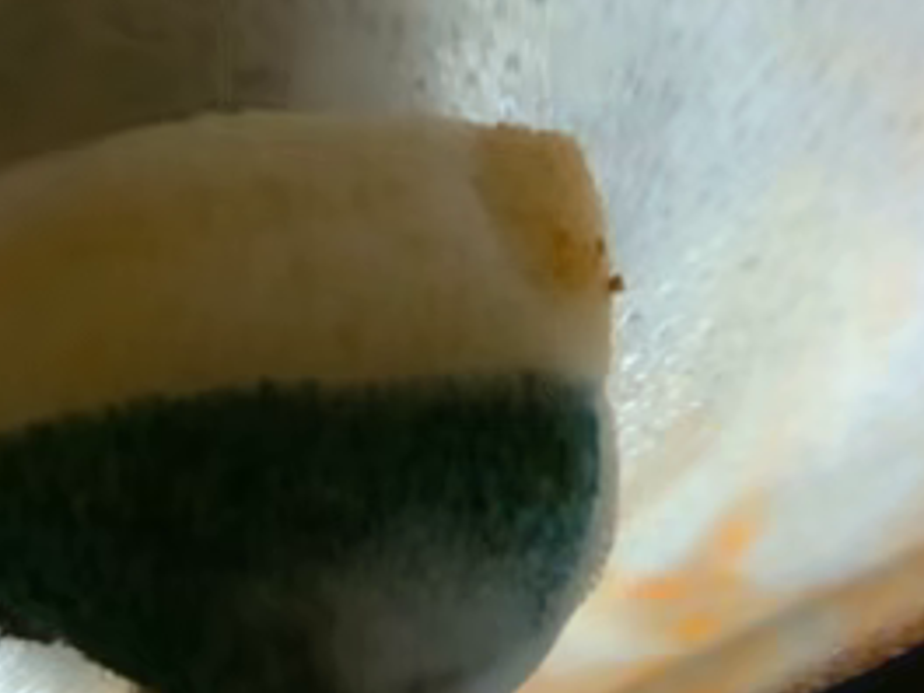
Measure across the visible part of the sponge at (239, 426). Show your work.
Physical span ~ 4.4 cm
Endpoints: (121, 671), (387, 119)
Span in pixels = sqrt((387 - 121)**2 + (671 - 119)**2) = 613 px
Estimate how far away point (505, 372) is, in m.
0.08
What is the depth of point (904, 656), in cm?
17.7
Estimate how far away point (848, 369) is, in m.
0.15
